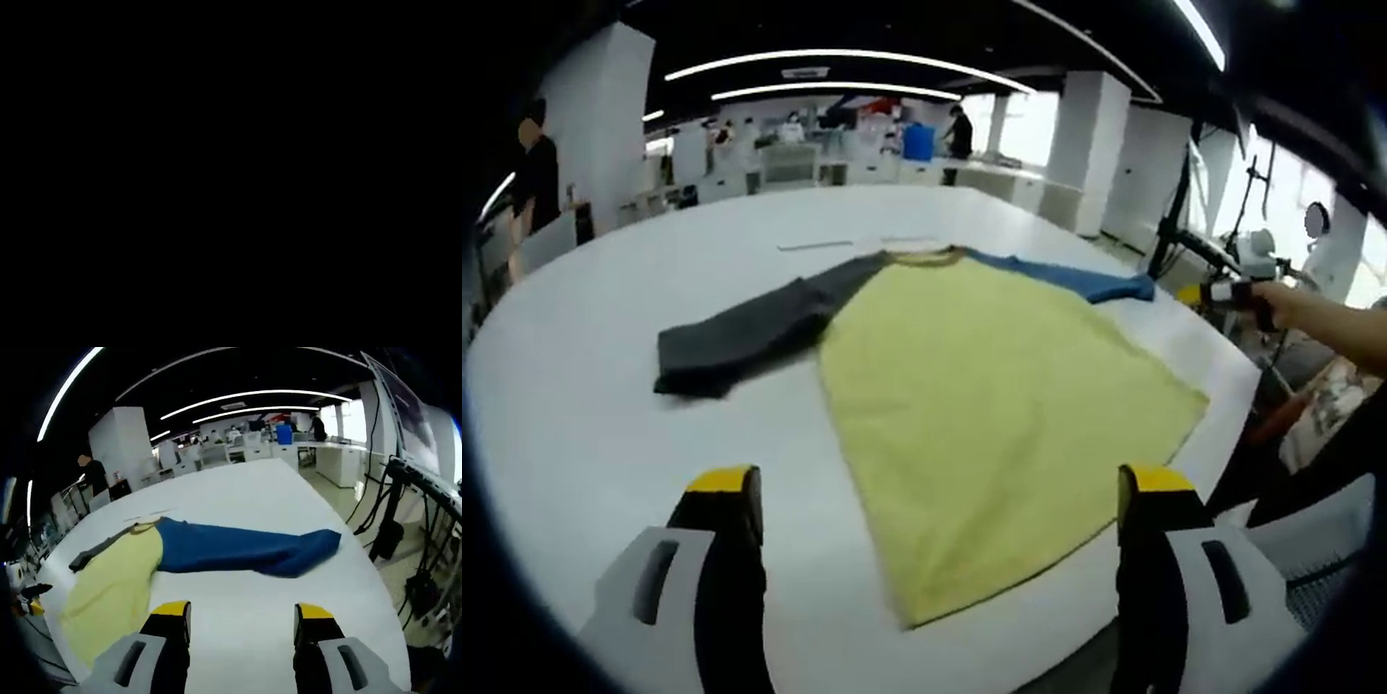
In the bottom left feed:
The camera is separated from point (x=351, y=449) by 1.77 meters.
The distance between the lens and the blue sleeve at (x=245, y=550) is 0.23 meters.
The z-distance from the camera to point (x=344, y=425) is 2.97 meters.
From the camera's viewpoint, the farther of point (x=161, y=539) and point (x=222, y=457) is point (x=222, y=457).
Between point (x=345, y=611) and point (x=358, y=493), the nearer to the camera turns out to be point (x=345, y=611).
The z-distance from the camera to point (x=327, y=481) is 2.50 meters.
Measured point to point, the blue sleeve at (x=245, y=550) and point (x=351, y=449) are 2.82 meters apart.
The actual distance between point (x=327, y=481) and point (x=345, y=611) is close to 3.05 meters.
